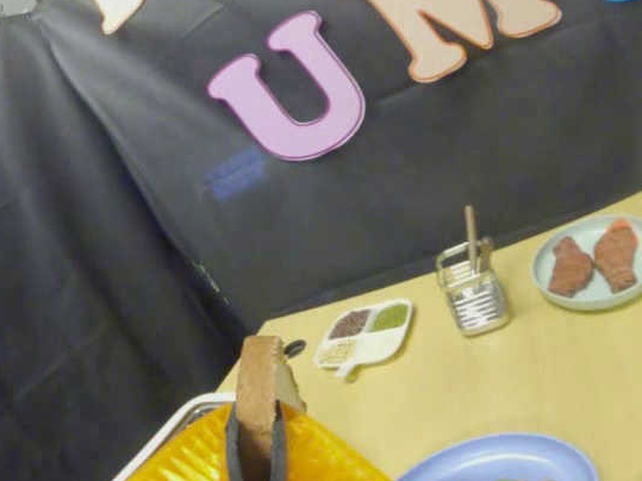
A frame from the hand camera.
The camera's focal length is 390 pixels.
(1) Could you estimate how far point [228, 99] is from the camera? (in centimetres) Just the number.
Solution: 82.6
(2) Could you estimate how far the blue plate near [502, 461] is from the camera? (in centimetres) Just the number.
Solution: 27.9
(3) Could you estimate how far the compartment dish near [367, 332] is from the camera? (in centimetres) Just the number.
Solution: 63.4
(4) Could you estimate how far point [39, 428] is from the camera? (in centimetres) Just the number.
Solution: 52.9
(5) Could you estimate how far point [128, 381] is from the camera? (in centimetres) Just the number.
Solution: 72.7
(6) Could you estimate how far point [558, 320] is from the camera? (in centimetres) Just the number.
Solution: 43.6
